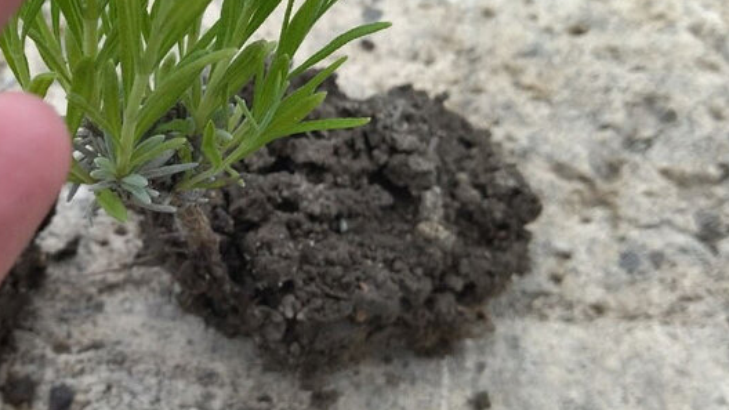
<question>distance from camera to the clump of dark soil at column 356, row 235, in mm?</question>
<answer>Approximately 271 mm.</answer>
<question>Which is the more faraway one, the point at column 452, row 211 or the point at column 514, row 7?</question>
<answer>It would be the point at column 514, row 7.</answer>
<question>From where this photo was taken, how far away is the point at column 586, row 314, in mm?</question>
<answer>Roughly 298 mm.</answer>
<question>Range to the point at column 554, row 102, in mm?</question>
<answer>I'd estimate 319 mm.</answer>
